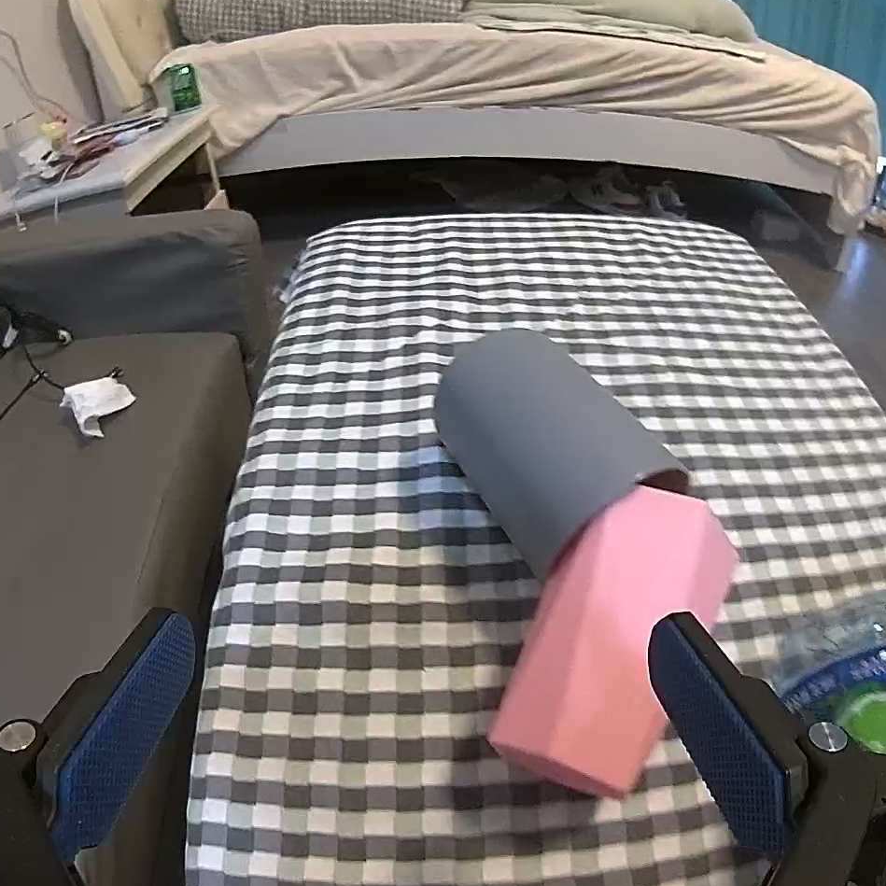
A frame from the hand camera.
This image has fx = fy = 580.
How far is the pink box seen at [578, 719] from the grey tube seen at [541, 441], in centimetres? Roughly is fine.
about 10 centimetres

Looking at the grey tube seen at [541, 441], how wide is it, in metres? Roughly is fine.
about 0.07 metres

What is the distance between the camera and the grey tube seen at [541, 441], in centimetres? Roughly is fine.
about 21 centimetres

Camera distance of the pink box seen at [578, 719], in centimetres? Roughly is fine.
about 15 centimetres

